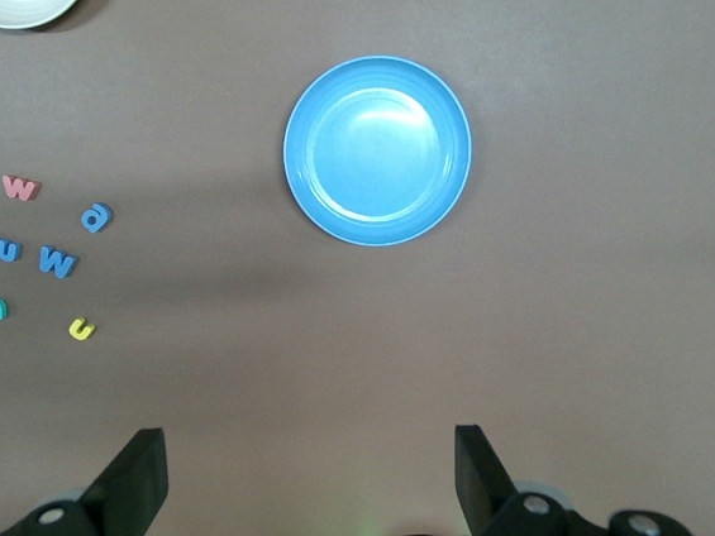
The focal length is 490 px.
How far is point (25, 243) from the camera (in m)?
0.575
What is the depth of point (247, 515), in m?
0.673
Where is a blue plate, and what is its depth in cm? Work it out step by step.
Pixel: (376, 154)
Opposite edges: (377, 56), (377, 245)
Span in the image = 245 − 56 = 189 px
True span ≈ 19.7 cm
Depth = focal length × true span ÷ span in the image = 490 × 19.7 ÷ 189 = 51.1 cm
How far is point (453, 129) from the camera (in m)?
0.518
